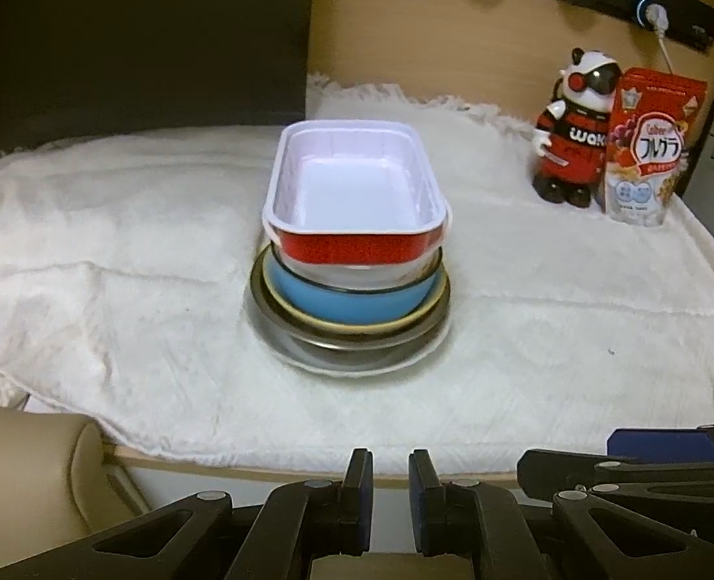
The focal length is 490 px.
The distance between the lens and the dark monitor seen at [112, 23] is 51.6cm.
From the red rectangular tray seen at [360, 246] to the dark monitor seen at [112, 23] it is 49.9cm.
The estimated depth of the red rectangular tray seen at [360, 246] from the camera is 32.4cm.
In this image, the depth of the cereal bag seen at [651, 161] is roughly 61.6cm.
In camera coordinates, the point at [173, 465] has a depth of 33.6cm.
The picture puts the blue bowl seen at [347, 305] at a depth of 36.2cm.
